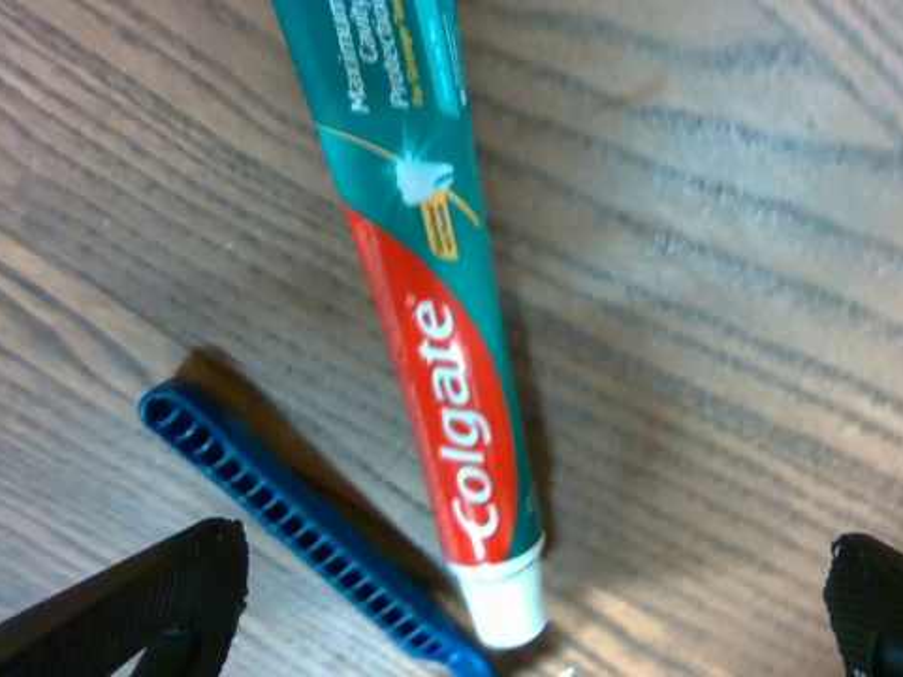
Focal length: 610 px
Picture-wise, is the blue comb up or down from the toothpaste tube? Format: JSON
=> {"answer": "down"}
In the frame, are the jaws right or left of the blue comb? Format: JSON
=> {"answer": "right"}
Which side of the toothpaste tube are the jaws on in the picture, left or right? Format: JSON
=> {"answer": "right"}
